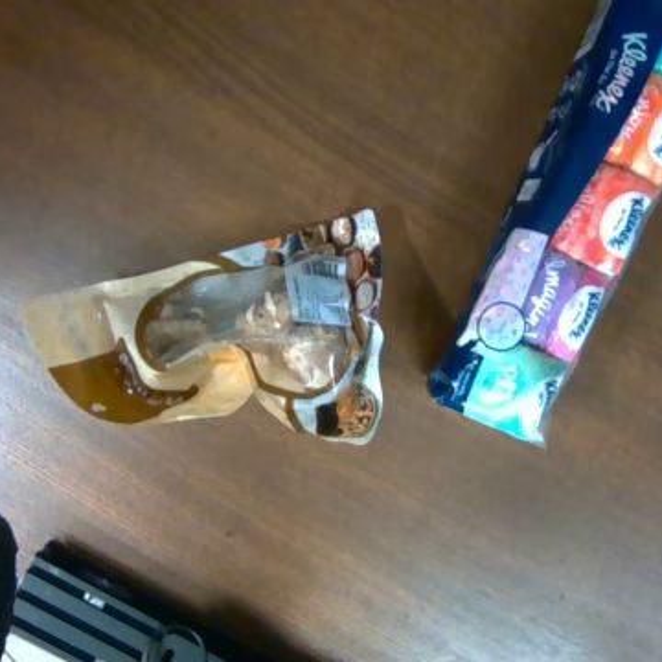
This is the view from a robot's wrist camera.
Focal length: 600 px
How far is the fingertip position from the brown snack pouch? Roughly is fine.
27 cm
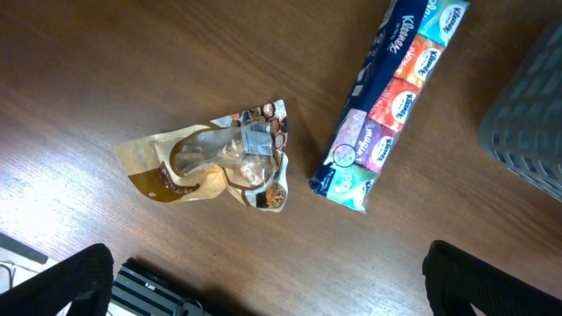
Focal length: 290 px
How far is the fingertip position from the brown snack pouch? Roughly is fine.
27 cm
